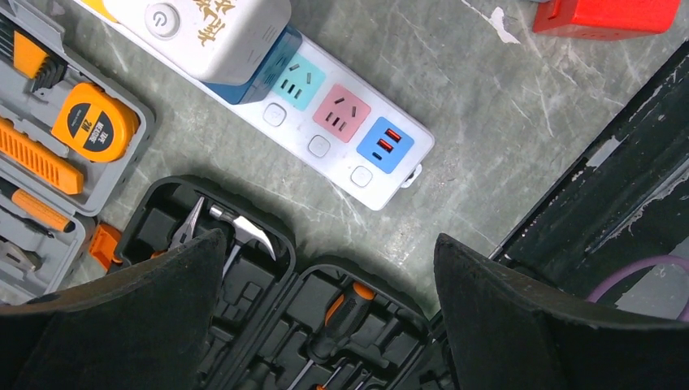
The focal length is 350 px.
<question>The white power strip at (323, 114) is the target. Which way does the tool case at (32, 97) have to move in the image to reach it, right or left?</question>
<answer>right</answer>
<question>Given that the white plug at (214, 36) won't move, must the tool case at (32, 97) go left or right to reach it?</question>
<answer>right</answer>
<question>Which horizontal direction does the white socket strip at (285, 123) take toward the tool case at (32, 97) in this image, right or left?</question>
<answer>left</answer>
